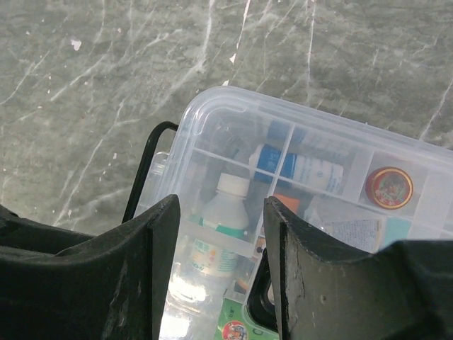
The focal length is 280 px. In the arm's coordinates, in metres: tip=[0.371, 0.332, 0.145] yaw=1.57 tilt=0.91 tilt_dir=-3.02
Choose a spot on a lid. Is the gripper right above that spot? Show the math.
Lid: pixel (231, 184)
Going straight down, the gripper lands at: (229, 197)
Offset right in the image ~ 0.001 m
Offset up in the image ~ 0.007 m
Image right, in the arm's axes = (cos(yaw), sin(yaw)) = (cos(1.57), sin(1.57)) = (0.001, 1.000)
Image up, in the arm's axes = (-sin(yaw), cos(yaw)) = (-1.000, 0.001)
Move = offset right * image right + offset up * image up = 0.001 * (0.001, 1.000) + 0.007 * (-1.000, 0.001) = (-0.007, 0.001) m
Goal = tip + move = (0.371, 0.332) + (-0.007, 0.001) = (0.364, 0.333) m
Length of the move = sqrt((-0.007)**2 + 0.001**2) = 0.007 m
Lined up (within 0.02 m)? 0.007 < 0.02, so yes
